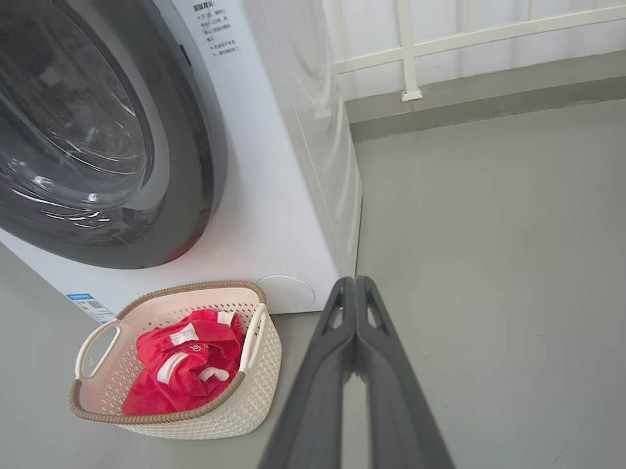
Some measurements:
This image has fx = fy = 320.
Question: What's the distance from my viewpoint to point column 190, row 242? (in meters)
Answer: Point column 190, row 242 sits about 0.482 meters away.

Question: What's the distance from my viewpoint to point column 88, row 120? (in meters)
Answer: Point column 88, row 120 sits about 0.470 meters away.

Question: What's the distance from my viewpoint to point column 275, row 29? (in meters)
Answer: Point column 275, row 29 sits about 0.391 meters away.

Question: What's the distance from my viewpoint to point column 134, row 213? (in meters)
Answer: Point column 134, row 213 sits about 0.485 meters away.

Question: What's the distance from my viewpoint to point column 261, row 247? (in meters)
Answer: Point column 261, row 247 sits about 0.514 meters away.

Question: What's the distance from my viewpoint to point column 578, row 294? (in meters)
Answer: Point column 578, row 294 sits about 0.493 meters away.

